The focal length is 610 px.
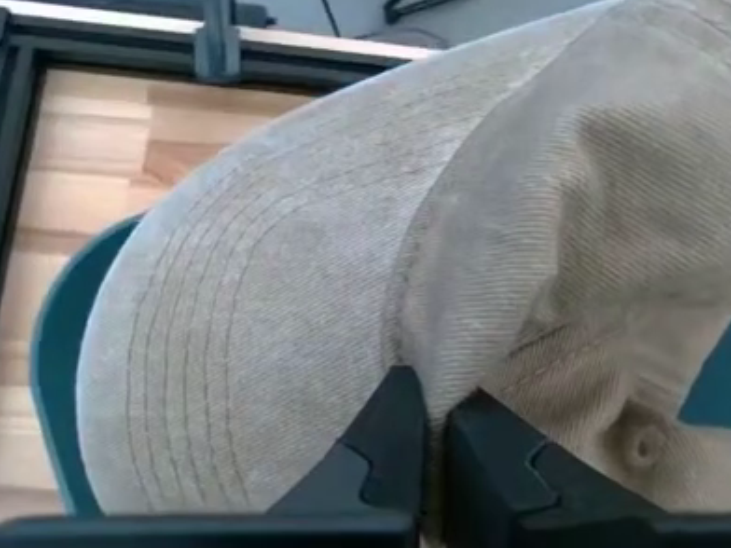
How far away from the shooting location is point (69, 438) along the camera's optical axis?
0.620 ft

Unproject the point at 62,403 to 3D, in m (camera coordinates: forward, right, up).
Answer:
(0.192, -0.097, -0.042)

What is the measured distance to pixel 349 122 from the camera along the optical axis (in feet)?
0.41

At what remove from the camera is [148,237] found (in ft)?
0.41

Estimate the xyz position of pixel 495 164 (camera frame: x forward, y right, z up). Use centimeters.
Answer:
(10.5, 2.2, 1.9)

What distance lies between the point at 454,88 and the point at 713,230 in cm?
5.4

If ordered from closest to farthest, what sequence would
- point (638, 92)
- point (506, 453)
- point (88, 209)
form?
1. point (506, 453)
2. point (638, 92)
3. point (88, 209)

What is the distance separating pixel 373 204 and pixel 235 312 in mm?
34

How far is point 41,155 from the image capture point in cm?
32.9

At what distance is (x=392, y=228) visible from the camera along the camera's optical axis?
4.52 inches

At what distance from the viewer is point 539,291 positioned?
0.09 meters

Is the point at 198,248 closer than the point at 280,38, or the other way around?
the point at 198,248

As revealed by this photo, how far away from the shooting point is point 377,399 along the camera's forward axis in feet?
0.29

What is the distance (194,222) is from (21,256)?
0.781 ft

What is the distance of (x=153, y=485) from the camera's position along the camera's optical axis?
11.8cm

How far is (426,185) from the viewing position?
4.57 inches

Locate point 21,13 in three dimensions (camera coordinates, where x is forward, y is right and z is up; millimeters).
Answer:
(336, -189, 143)

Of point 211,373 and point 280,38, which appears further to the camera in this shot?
point 280,38

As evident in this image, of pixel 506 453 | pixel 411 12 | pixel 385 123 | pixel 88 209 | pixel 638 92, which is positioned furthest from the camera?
pixel 411 12

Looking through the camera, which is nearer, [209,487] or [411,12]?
[209,487]

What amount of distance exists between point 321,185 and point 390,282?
0.99 inches

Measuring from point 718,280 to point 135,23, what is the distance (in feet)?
1.10

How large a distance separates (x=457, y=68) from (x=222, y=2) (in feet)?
0.89
